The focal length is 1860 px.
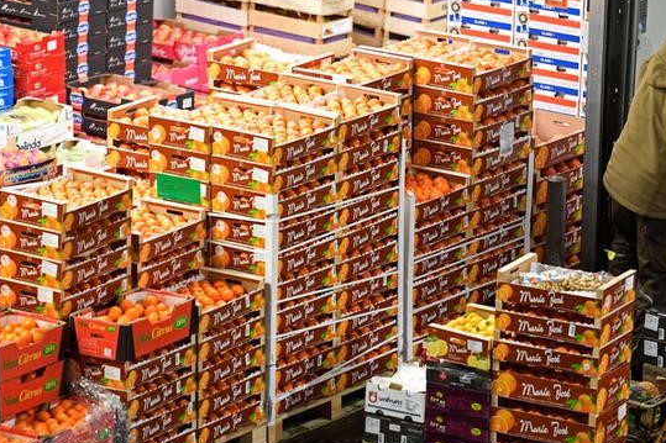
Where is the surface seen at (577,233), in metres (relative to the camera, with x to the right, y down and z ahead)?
(1.77, 0.09, 13.45)

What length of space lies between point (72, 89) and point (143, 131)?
3661 mm

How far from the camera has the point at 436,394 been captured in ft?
33.7

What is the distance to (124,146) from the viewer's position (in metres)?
11.6

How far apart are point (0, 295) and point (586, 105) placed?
4.47 metres

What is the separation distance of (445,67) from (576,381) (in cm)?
292

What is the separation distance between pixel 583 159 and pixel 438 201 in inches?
60.1

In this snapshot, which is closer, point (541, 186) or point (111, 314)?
point (111, 314)

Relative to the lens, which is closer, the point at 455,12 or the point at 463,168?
the point at 463,168

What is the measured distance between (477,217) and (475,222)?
0.15 feet

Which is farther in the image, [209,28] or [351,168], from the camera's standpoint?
[209,28]

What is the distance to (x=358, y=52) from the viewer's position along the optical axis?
12556mm

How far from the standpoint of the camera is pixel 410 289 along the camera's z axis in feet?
39.5

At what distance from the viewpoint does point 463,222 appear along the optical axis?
12.4 metres

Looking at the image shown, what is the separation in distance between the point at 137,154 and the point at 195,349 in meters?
1.57

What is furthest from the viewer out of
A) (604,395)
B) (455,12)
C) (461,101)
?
(455,12)

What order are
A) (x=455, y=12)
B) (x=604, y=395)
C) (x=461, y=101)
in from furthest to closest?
(x=455, y=12), (x=461, y=101), (x=604, y=395)

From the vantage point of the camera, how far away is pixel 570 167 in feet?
44.0

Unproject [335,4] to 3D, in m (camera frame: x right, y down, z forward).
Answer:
(0.02, -1.91, 16.32)

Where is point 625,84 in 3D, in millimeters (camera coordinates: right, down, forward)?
(1986, -930, 12602)

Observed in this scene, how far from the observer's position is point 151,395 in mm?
10192

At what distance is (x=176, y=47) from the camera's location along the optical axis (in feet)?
54.3

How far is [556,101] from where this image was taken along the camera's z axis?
14.4 meters
